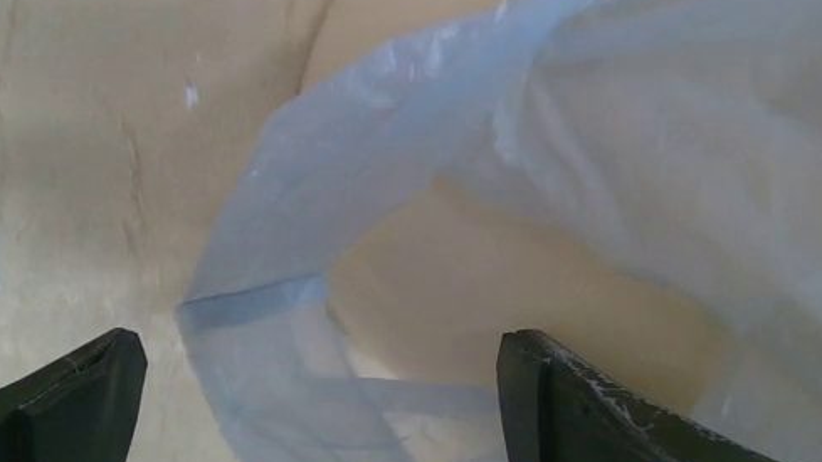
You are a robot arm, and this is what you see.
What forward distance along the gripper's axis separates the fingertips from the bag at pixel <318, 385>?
1.9 in
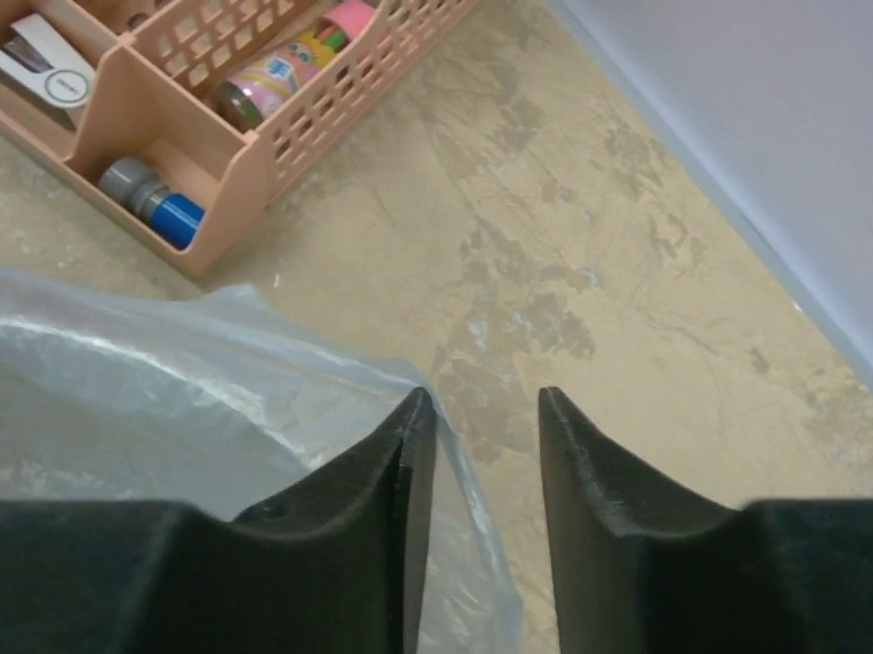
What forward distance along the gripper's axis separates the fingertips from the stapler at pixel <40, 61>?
9.6 in
